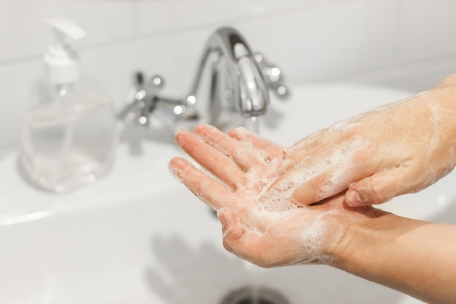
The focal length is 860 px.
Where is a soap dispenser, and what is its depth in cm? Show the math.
Location: (67, 121)
Edge pixels: (67, 20), (67, 190)
Span in pixels = 190 - 20 = 170 px
Physical span ≈ 17.0 cm
Distance = focal length × physical span / span in pixels = 860 × 17.0 / 170 = 86.0 cm
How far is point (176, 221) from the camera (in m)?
0.89
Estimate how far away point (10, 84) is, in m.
0.87
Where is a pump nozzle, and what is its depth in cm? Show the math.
Location: (63, 52)
Edge pixels: (62, 84), (64, 18)
Span in pixels = √((64 - 62)² + (84 - 18)²) = 66 px
Physical span ≈ 6.1 cm
Distance = focal length × physical span / span in pixels = 860 × 6.1 / 66 = 79.5 cm
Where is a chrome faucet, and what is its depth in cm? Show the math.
Location: (223, 90)
Edge pixels: (119, 113), (278, 70)
Span in pixels = √((278 - 119)² + (113 - 70)²) = 165 px
Physical span ≈ 16.7 cm
Distance = focal length × physical span / span in pixels = 860 × 16.7 / 165 = 87.0 cm
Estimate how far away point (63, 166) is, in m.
0.86
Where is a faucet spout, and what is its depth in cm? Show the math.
Location: (231, 77)
Edge pixels: (218, 29), (242, 115)
Span in pixels = √((242 - 218)² + (115 - 29)²) = 89 px
Physical span ≈ 8.5 cm
Distance = focal length × physical span / span in pixels = 860 × 8.5 / 89 = 82.1 cm
